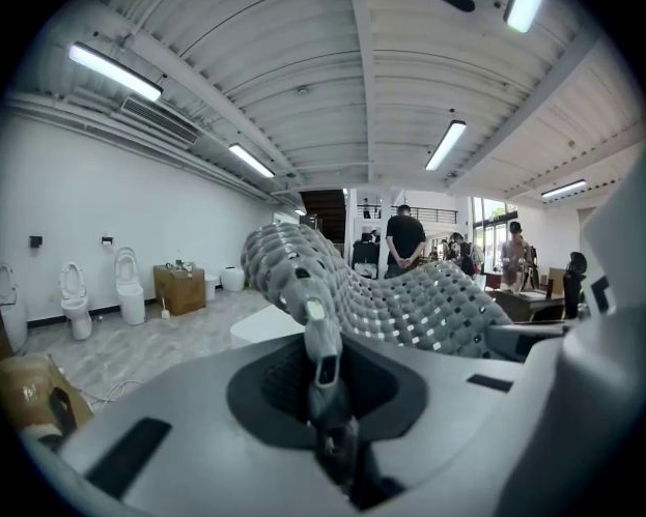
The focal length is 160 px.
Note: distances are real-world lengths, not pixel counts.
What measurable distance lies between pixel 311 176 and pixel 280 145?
1.388 m

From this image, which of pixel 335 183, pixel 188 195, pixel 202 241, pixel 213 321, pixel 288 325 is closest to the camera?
pixel 288 325

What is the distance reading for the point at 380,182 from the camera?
3.313 meters

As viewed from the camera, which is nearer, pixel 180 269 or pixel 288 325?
pixel 288 325

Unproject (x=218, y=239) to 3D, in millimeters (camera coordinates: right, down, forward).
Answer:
(-2388, -419, 3159)

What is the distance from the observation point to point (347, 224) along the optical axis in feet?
13.088

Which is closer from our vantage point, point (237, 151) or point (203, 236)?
point (237, 151)

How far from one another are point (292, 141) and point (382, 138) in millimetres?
1442

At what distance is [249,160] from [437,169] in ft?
11.671

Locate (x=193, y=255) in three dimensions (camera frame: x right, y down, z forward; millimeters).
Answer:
(-2570, -53, 2578)

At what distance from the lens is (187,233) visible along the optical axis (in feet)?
7.907

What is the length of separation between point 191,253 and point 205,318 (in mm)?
1522

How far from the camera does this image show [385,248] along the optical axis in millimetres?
3275

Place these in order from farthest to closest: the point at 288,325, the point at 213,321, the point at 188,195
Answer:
the point at 188,195, the point at 213,321, the point at 288,325

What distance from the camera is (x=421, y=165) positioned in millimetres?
2474

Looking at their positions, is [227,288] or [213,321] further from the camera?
[227,288]

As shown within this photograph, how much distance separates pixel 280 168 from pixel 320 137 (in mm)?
1299

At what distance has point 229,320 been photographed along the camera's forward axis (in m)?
1.888

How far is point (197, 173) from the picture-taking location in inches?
89.65

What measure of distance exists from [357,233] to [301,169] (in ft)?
8.669

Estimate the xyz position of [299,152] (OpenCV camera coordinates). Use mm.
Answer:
(-450, -1968, 2542)

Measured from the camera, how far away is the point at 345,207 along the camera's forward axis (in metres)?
4.265

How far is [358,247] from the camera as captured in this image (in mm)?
3684
